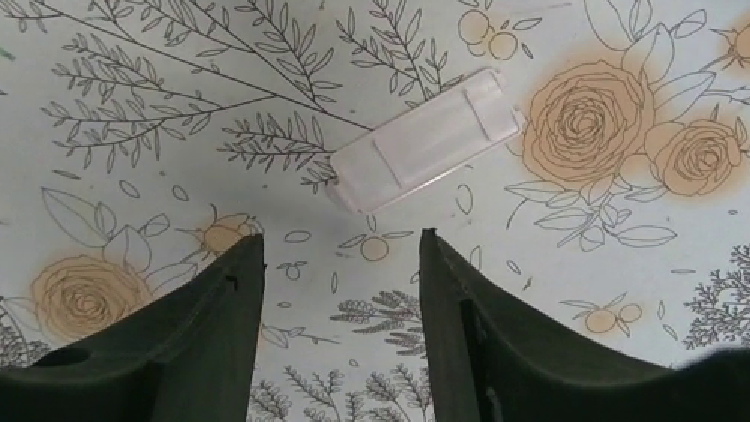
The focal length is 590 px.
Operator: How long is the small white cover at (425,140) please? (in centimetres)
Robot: Roughly 5.8 cm at its longest.
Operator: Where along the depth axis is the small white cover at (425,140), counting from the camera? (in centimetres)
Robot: Estimated at 17.8 cm.
